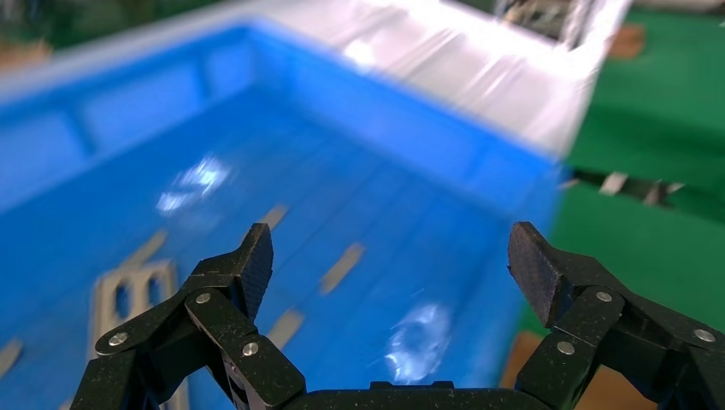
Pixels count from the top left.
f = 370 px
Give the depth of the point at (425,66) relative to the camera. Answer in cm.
Its depth is about 50.9 cm.
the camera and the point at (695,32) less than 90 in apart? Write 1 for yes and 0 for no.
1
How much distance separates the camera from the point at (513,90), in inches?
Close to 19.7 in.
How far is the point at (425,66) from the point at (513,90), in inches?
Looks like 4.9 in.
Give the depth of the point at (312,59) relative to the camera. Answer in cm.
Around 36.0 cm.
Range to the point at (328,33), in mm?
Roughly 533 mm.
